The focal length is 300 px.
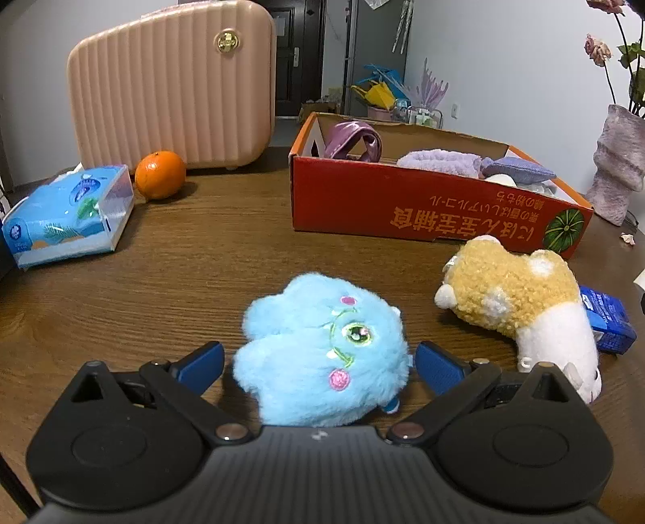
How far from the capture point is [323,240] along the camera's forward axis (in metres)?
0.26

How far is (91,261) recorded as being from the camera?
0.730ft

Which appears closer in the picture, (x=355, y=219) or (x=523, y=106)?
(x=355, y=219)

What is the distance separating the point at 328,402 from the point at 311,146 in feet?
0.91

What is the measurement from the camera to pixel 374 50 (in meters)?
2.21

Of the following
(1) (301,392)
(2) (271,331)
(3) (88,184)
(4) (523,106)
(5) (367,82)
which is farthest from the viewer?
(5) (367,82)

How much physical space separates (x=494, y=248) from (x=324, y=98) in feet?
14.92

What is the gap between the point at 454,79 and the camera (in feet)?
4.73

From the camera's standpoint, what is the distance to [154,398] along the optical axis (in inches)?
3.00

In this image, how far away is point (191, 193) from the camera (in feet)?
1.08

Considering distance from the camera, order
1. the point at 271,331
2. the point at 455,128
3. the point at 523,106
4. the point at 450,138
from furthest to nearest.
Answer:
the point at 455,128
the point at 523,106
the point at 450,138
the point at 271,331

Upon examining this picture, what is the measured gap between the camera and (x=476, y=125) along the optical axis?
129.2 cm

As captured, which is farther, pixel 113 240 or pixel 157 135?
pixel 157 135

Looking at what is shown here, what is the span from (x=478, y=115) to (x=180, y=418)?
168.4cm

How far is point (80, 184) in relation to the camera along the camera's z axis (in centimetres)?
21.7

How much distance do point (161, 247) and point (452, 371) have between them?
0.25 meters

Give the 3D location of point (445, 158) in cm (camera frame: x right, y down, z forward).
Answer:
(13.4, -11.9, 28.9)

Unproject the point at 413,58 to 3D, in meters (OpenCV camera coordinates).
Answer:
(0.809, -1.850, 2.079)

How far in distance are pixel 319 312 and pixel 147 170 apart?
0.897 ft

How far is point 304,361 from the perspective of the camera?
0.12 m

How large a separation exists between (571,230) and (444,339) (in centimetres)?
21.9

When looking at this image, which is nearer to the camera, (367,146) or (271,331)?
(271,331)

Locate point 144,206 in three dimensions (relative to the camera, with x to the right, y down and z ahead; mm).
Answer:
(-207, -74, 305)
